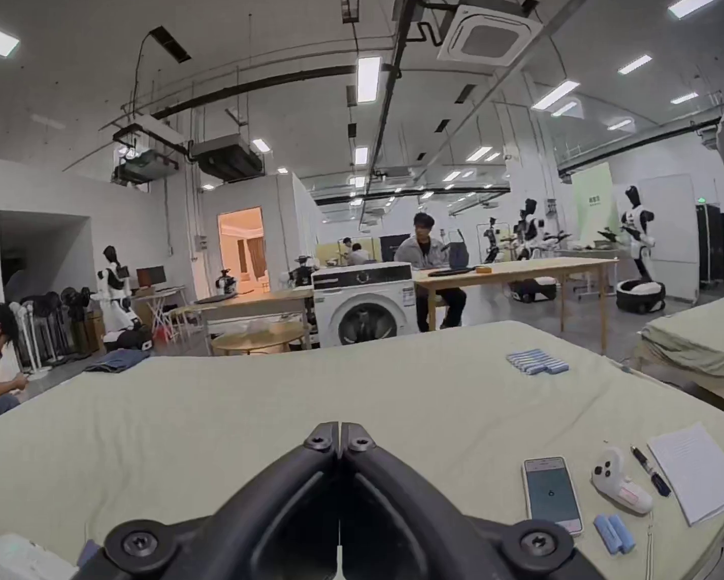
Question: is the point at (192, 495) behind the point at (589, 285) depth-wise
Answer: No

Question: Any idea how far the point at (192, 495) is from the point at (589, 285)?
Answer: Around 504 cm.

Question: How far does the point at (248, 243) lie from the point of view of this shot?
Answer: It's roughly 658 cm from the lens.

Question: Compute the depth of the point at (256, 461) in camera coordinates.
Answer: The depth is 46 cm.

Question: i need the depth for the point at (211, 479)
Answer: 40 cm, roughly.

